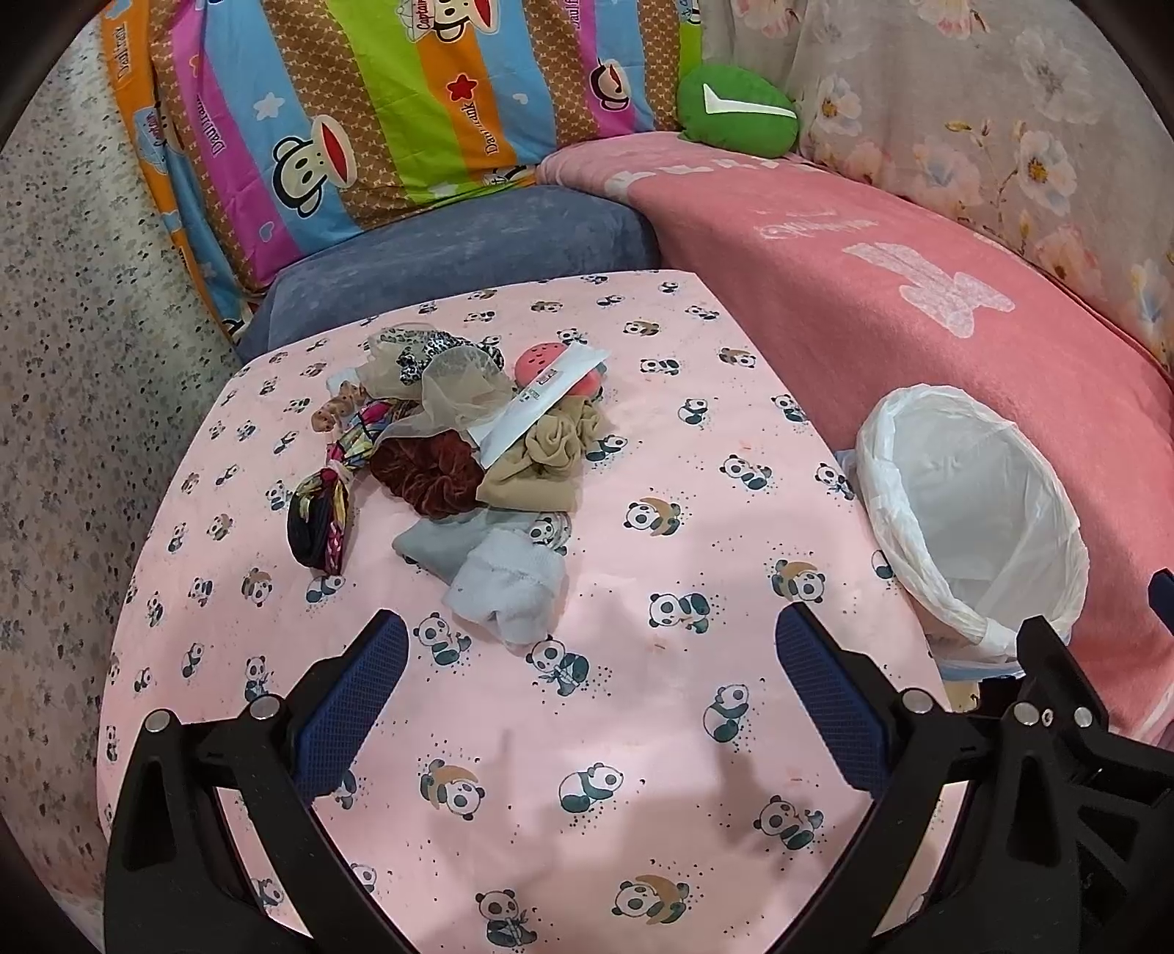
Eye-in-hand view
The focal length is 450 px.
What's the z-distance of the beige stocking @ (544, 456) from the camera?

About 28.1 centimetres

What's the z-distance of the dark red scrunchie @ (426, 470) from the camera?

About 29.4 centimetres

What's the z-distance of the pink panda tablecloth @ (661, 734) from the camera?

About 20.4 centimetres

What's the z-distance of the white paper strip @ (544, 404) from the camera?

About 29.9 centimetres

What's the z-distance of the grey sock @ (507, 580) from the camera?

About 22.7 centimetres

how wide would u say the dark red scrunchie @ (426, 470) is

About 5.5 centimetres

